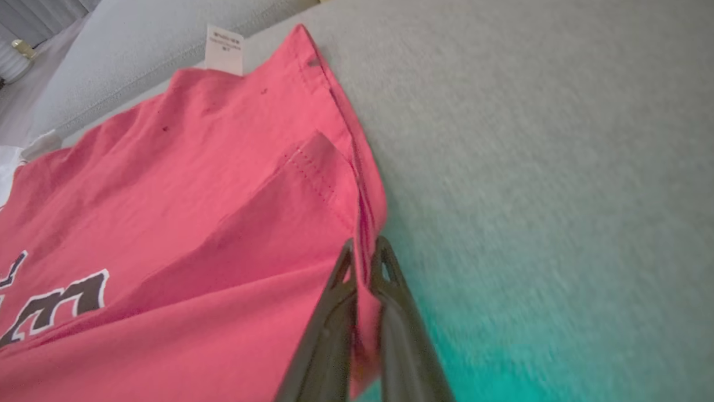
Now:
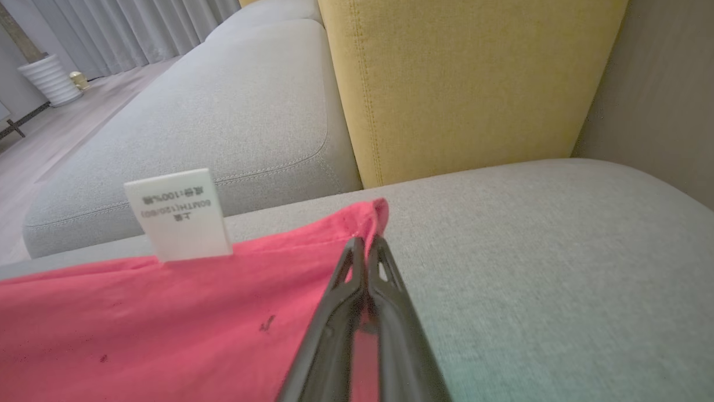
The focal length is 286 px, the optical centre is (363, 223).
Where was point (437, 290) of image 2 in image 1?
[398, 14]
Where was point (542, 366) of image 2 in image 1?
[482, 24]
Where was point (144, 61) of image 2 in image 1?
[83, 11]
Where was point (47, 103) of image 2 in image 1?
[1, 81]
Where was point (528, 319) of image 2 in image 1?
[472, 5]
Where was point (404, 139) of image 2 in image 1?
out of view
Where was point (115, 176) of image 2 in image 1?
[99, 71]
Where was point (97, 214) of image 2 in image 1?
[94, 109]
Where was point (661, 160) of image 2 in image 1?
out of view
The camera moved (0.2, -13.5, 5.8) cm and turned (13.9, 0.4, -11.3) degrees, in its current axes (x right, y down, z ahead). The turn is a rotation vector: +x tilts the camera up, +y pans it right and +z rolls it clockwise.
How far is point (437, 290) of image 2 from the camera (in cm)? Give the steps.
Same point in image 1: (398, 14)
Lens distortion: small
Corrected for the turn = (398, 14) rotated by (-13.9, -0.4, 11.3) degrees = (421, 115)
Disparity in y = 115 - 290 = -175 px
Pixels from centre = 115 - 223 = -108 px
Depth = (focal length × move down - pixels from centre × move ahead) / disparity = (286 × (-13.5) - (-108) × 5.8) / (-175) = (-3861 - (-626.4)) / (-175) = -3234.6 / (-175) = 18.5 cm
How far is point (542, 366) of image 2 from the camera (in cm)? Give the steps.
Same point in image 1: (482, 24)
Lens distortion: small
Corrected for the turn = (482, 24) rotated by (-13.9, -0.4, 11.3) degrees = (493, 136)
Disparity in y = 136 - 366 = -230 px
Pixels from centre = 136 - 223 = -87 px
Depth = (focal length × move down - pixels from centre × move ahead) / disparity = (286 × (-13.5) - (-87) × 5.8) / (-230) = (-3861 - (-504.6)) / (-230) = -3356.4 / (-230) = 14.6 cm
